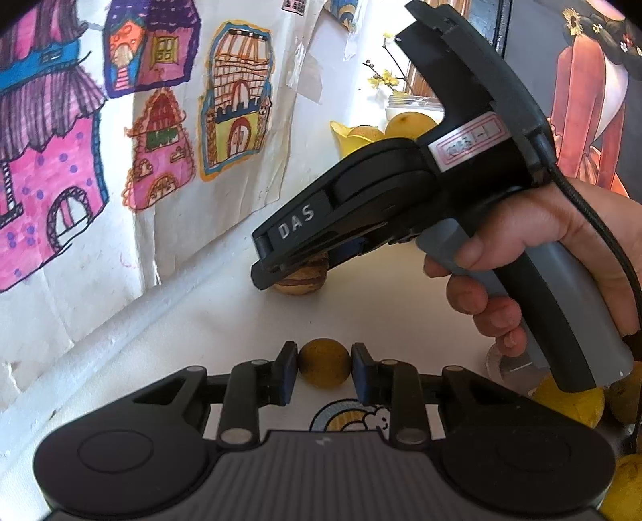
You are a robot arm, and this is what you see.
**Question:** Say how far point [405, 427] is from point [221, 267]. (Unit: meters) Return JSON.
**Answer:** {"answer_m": 0.190}

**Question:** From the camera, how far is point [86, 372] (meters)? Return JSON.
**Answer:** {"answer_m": 0.115}

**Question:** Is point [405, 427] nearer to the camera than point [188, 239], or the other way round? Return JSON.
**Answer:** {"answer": "point [405, 427]"}

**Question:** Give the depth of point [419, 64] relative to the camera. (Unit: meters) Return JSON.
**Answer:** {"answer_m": 0.093}

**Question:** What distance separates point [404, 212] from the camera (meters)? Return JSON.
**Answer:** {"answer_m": 0.131}

